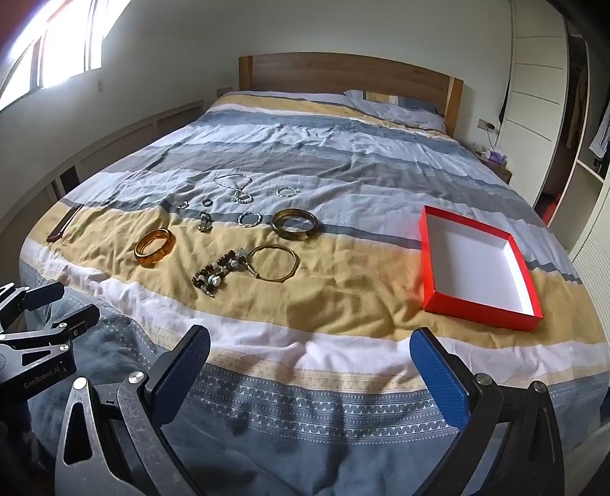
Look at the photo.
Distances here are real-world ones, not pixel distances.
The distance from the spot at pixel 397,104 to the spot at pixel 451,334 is 173.7 cm.
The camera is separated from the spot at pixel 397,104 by 136.6 cm.
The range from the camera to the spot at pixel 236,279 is 28.1 cm.
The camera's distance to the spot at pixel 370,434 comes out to 16.2 cm.
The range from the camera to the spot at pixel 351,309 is 26.2 cm.
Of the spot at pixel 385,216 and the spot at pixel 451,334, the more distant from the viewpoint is the spot at pixel 385,216.
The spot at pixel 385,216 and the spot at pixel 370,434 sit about 35.1 cm from each other.
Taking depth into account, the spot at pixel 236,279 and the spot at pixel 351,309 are 14.3 cm apart.
